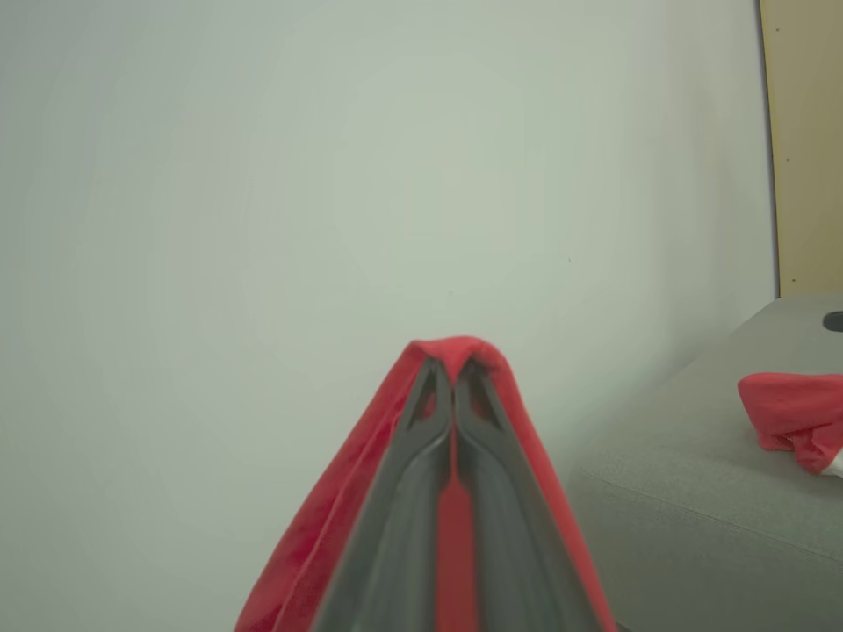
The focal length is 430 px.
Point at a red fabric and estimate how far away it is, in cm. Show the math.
Position in the image: (805, 409)
Edge pixels: (830, 464), (833, 375)
Size in the image = √((833 − 830)² + (464 − 375)²) = 89 px
Physical size ≈ 9.6 cm
Depth = focal length × physical size ÷ size in the image = 430 × 9.6 ÷ 89 = 46.4 cm
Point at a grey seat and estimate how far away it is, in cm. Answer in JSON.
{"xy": [743, 545], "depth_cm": 45.6}
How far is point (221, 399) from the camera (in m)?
0.56
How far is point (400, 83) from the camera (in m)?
0.64
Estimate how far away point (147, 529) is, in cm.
51.4
